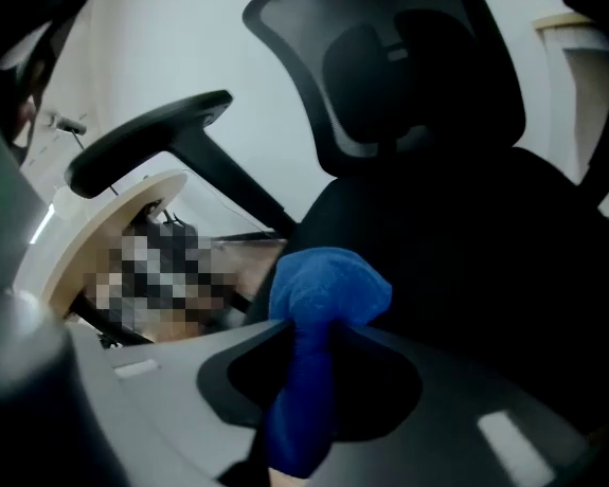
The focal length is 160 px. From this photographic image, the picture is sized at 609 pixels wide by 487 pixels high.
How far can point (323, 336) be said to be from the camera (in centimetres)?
9.5

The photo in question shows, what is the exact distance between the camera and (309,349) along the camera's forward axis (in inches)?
3.64

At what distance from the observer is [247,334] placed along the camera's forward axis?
2.82 inches

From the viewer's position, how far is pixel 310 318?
3.76 inches

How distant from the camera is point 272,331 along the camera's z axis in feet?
0.257

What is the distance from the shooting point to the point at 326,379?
86 millimetres

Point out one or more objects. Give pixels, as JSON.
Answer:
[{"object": "blue cloth", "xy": [326, 286]}]

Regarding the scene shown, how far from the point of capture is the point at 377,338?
6.5 cm

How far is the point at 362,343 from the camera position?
0.219 feet
